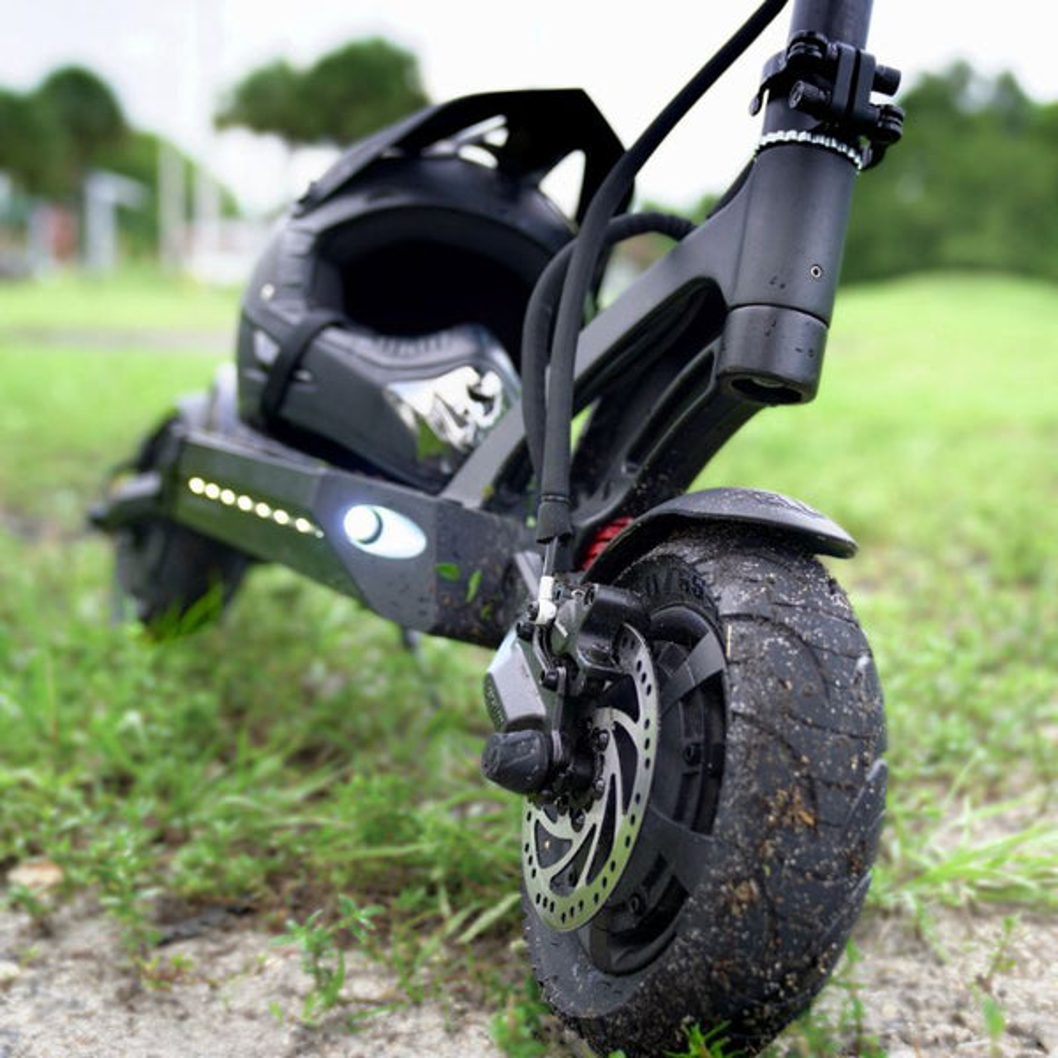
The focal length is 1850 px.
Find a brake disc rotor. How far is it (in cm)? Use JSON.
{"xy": [610, 806], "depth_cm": 92.9}
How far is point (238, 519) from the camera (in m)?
1.311
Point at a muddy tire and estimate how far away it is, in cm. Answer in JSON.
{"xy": [732, 810], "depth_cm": 86.5}
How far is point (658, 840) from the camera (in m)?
0.892
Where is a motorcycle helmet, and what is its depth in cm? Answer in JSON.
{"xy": [415, 284], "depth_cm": 136.7}
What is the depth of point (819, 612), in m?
0.910
